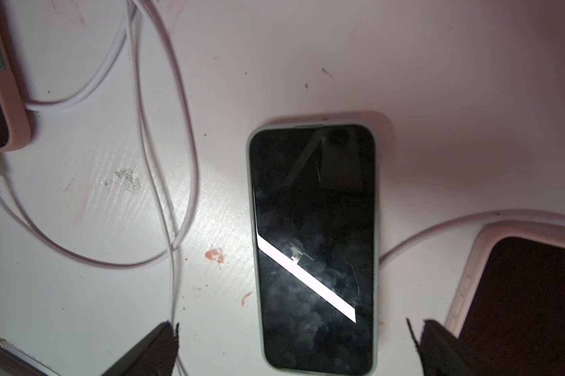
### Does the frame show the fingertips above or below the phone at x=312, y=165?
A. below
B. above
A

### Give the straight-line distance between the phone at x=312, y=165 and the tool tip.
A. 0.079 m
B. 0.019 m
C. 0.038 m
A

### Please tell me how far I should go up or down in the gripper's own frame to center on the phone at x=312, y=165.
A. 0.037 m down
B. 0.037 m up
B

